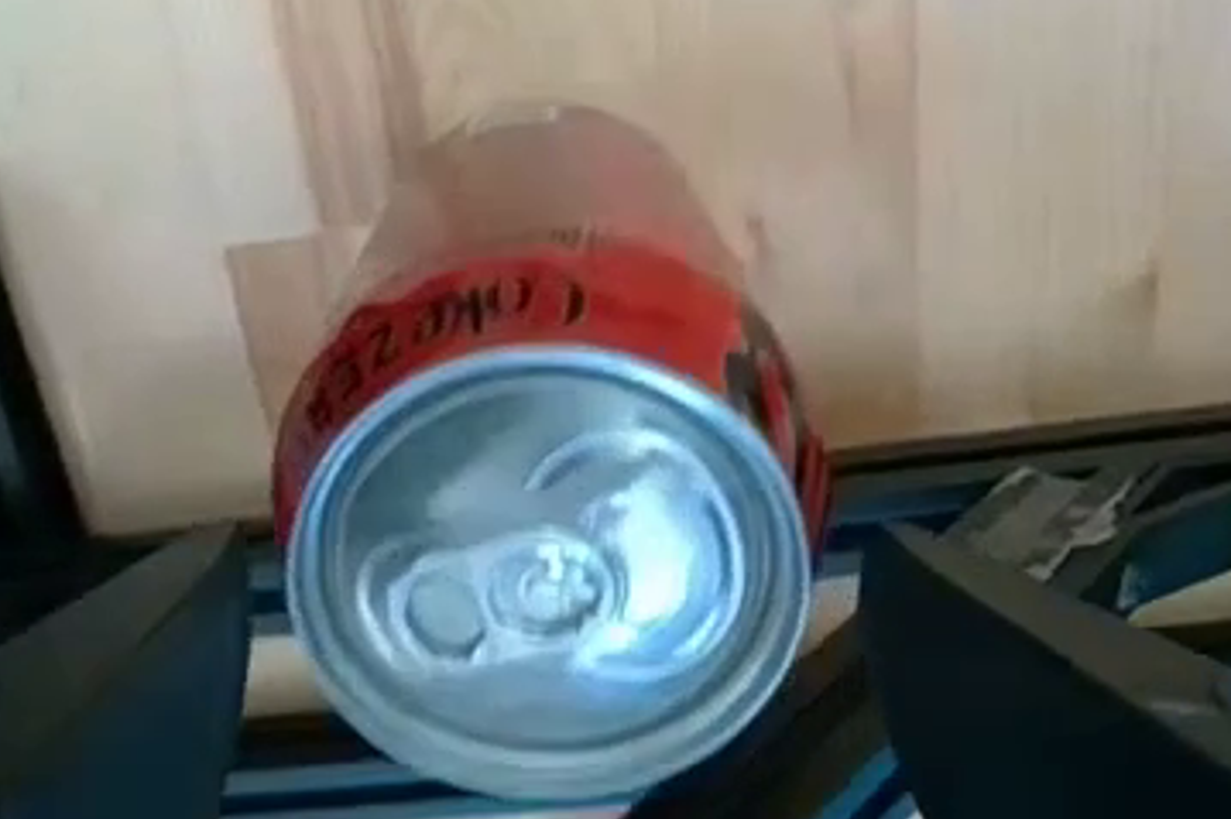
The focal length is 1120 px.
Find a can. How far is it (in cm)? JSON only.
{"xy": [553, 481], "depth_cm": 11.5}
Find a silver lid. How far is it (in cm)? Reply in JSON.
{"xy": [546, 570], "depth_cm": 11.6}
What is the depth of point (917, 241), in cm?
22.3
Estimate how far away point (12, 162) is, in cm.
23.0
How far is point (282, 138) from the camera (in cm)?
22.4
